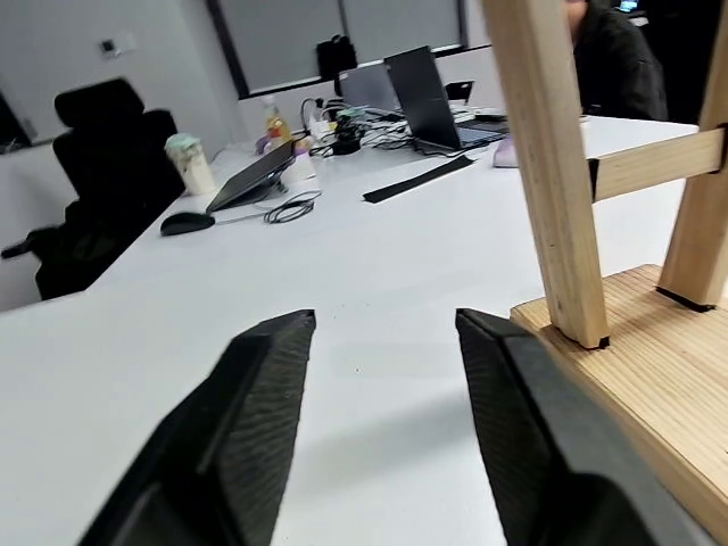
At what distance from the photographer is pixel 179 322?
40.7cm

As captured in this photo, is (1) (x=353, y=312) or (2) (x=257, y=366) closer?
(2) (x=257, y=366)

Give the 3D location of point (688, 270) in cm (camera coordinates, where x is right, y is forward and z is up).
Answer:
(22.5, 24.7, 1.8)

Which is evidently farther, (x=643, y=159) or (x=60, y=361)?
(x=60, y=361)

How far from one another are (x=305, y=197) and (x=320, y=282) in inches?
15.94

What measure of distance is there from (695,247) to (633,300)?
0.172 feet

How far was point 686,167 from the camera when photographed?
0.678ft

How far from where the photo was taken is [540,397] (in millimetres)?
60

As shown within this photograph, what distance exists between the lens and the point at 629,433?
191 mm

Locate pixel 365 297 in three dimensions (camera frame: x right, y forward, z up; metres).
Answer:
(-0.011, 0.383, -0.003)

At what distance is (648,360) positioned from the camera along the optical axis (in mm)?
219

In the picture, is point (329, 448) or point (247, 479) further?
point (329, 448)

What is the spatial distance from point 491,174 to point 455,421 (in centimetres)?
55.6

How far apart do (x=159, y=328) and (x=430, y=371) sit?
0.32m

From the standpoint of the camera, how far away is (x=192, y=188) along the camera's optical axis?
96.0cm

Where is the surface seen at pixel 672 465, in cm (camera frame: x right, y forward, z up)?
(14.7, 16.9, -8.5)

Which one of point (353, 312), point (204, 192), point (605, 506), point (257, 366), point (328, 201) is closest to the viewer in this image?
point (605, 506)

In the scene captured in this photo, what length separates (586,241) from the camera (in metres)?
0.20

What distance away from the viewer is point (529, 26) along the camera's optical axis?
158 millimetres

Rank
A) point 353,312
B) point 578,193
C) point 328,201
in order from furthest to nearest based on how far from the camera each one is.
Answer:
point 328,201
point 353,312
point 578,193

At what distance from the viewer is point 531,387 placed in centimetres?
6.2

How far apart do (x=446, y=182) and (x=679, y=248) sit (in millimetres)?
472

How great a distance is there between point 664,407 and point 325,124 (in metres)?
1.36
